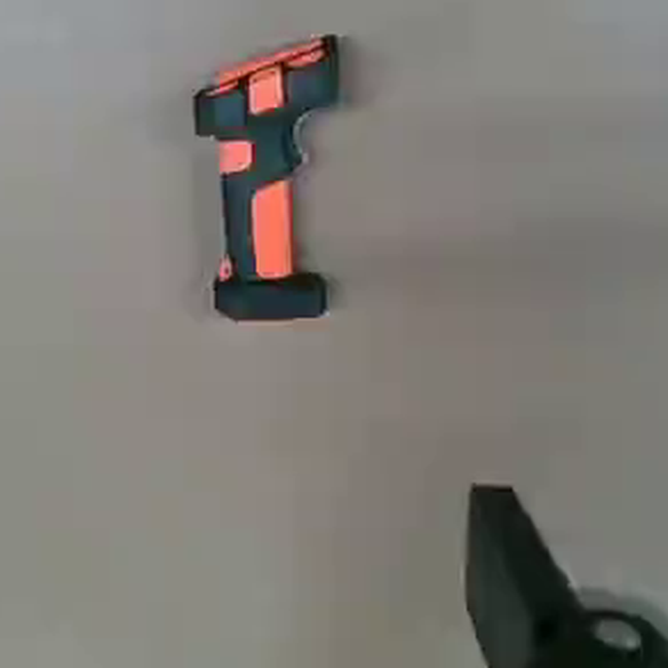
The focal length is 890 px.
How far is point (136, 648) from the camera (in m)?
0.707
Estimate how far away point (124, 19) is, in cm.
61.6
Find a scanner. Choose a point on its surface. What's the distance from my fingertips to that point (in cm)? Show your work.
Where the fingertips would meet: at (213, 499), depth ≈ 15.6 cm
Scanner: at (261, 177), depth ≈ 59.6 cm
Ahead = object depth - fingertip depth = 59.6 - 15.6 = 44.0 cm
Right of the fingertips ≈ 0.9 cm
Down from the fingertips ≈ -7.4 cm
Total distance = sqrt(ahead^2 + right^2 + down^2) = sqrt(44.0^2 + 0.9^2 + (-7.4)^2) = 44.6 cm
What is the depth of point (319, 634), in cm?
70.3
